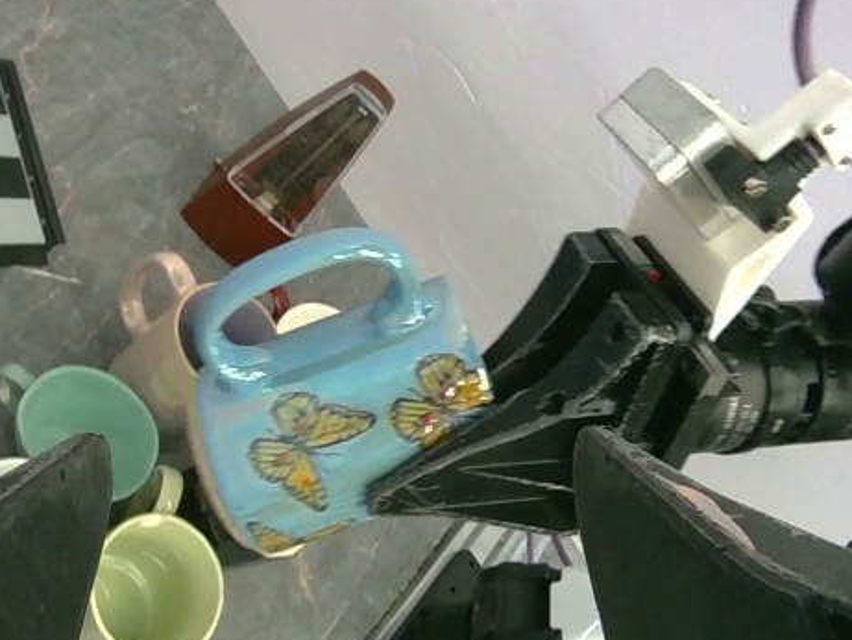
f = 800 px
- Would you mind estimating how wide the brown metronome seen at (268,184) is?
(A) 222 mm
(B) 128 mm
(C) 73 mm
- C
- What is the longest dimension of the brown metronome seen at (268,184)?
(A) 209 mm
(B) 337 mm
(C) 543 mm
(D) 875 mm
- A
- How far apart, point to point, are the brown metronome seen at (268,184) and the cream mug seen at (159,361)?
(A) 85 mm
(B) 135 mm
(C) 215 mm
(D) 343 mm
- C
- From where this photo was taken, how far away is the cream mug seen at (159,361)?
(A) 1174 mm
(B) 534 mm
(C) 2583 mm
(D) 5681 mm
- B
